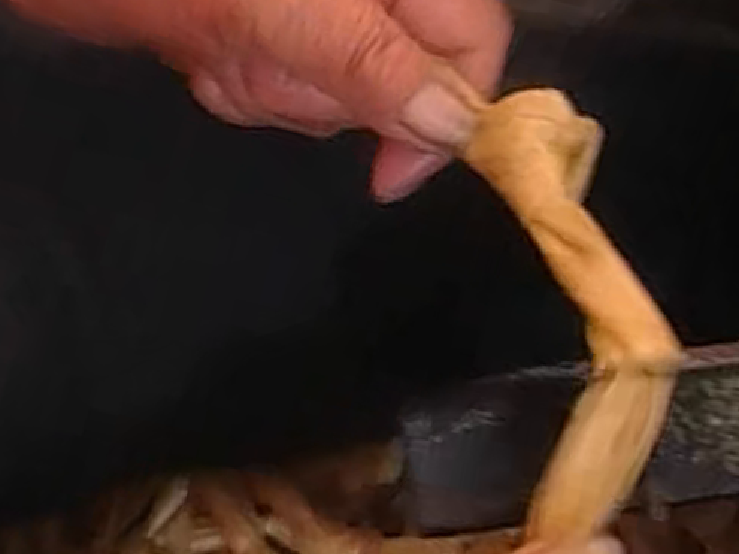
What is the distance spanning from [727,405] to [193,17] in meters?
0.135

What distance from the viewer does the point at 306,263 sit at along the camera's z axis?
1.004 ft

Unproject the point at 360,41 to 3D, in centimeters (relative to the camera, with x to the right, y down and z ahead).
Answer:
(-0.2, -5.0, 21.7)

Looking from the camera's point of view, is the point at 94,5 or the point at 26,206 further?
the point at 26,206

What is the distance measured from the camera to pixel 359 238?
304 mm

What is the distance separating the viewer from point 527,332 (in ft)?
0.980

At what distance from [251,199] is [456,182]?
0.194 ft

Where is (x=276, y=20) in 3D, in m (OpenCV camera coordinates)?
(-0.019, -0.052, 0.210)

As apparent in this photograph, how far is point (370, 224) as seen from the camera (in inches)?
11.93

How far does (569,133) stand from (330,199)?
0.097 meters

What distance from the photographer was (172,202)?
300 mm

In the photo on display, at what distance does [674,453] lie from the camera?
21.3 centimetres

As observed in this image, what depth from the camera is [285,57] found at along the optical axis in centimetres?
21.8

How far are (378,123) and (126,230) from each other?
0.100 metres

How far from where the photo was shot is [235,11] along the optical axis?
0.676 feet

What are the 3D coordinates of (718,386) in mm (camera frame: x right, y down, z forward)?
(72, 22, 216)

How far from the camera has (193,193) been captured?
0.985 ft

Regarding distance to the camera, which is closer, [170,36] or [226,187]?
[170,36]

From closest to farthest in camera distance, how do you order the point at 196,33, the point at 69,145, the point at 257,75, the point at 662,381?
the point at 662,381, the point at 196,33, the point at 257,75, the point at 69,145

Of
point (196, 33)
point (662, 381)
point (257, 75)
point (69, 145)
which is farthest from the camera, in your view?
point (69, 145)

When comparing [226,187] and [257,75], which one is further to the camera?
[226,187]

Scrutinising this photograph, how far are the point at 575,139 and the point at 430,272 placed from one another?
0.294 ft

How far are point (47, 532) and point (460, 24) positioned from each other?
25.3 centimetres
